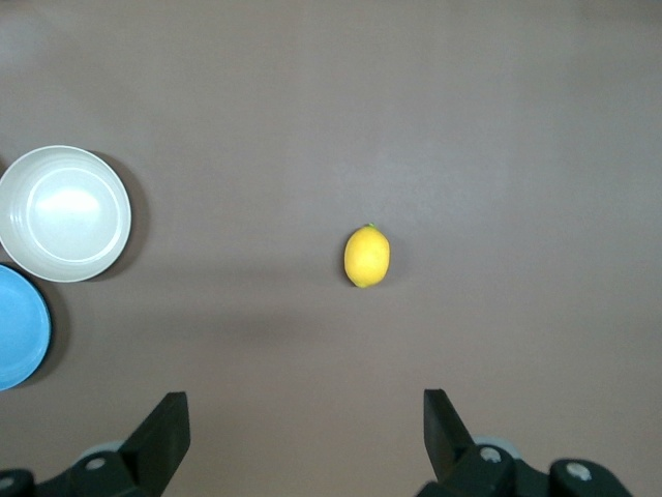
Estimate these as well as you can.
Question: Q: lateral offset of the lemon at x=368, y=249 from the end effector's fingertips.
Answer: 0.063 m to the right

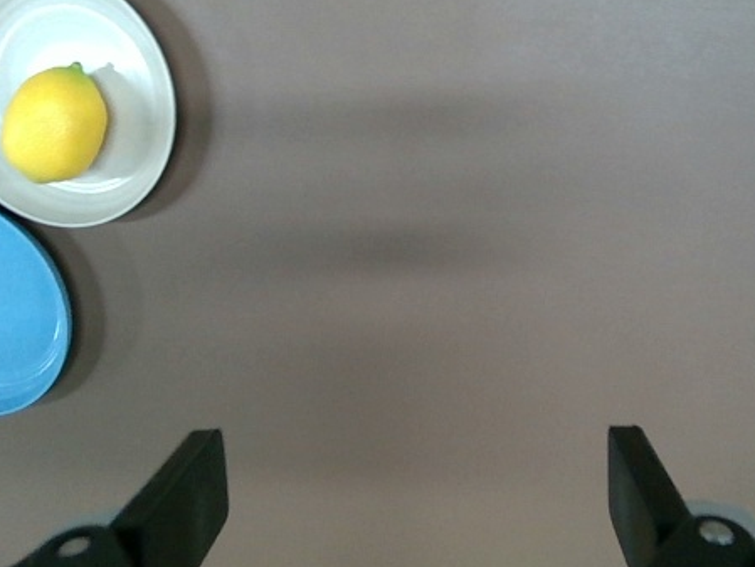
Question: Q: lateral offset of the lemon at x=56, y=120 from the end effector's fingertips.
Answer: 0.269 m to the left

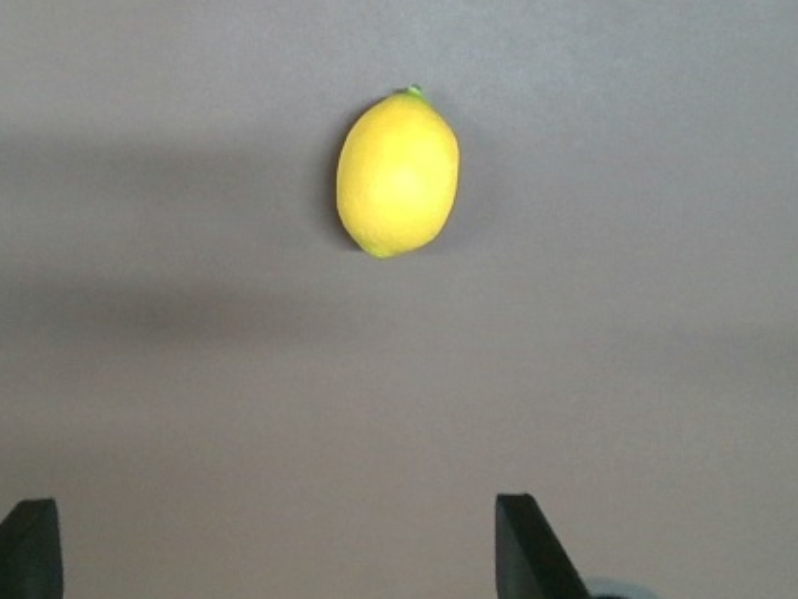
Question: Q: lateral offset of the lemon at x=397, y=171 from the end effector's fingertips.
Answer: 0.048 m to the right

